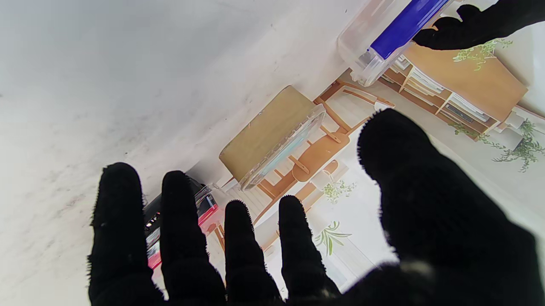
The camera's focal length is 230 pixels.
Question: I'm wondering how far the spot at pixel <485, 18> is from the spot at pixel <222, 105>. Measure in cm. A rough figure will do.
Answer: About 30 cm

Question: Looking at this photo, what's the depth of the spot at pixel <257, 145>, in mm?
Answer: About 313 mm

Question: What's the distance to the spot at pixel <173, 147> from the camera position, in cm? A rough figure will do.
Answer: About 21 cm

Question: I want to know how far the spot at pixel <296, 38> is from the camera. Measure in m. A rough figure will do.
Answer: About 0.23 m

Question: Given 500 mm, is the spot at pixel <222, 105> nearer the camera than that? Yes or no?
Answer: Yes

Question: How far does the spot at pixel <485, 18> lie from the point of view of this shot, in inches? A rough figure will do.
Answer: About 10 in

